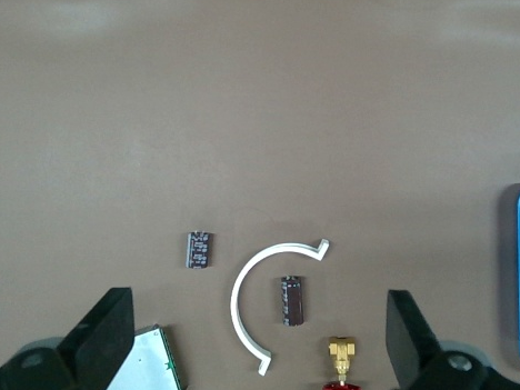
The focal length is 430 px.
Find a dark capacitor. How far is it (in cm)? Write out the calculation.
Location: (293, 301)
Edge pixels: (291, 275), (293, 325)
Apparent span = sqrt((293 - 291)^2 + (325 - 275)^2) = 50 px
Physical span: about 6.6 cm
Distance from the camera = focal length * physical span / apparent span = 430 * 6.6 / 50 = 56.8 cm
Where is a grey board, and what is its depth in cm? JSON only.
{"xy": [145, 379], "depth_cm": 55.9}
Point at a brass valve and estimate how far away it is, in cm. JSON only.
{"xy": [342, 369], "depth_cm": 57.3}
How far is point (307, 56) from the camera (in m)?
0.636
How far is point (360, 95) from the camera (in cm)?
63.3
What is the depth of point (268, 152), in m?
0.624
